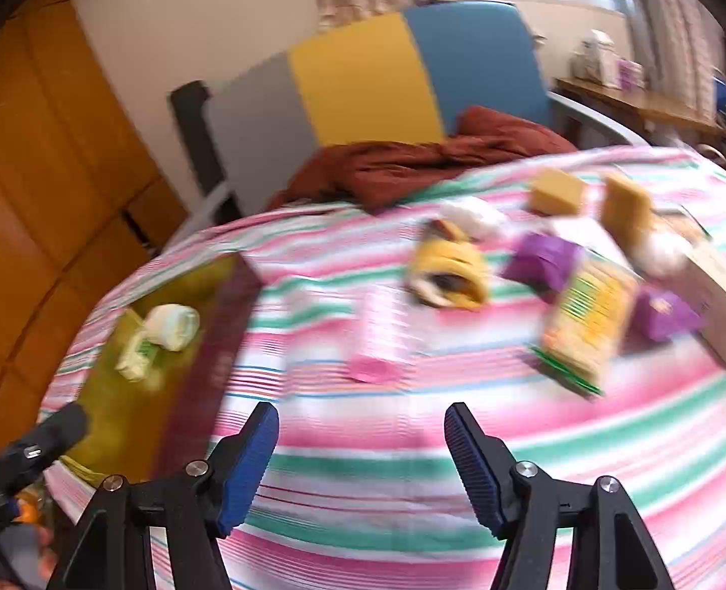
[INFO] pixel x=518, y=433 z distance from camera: 152 mm
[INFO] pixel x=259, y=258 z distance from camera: 399 mm
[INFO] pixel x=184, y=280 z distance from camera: 360 mm
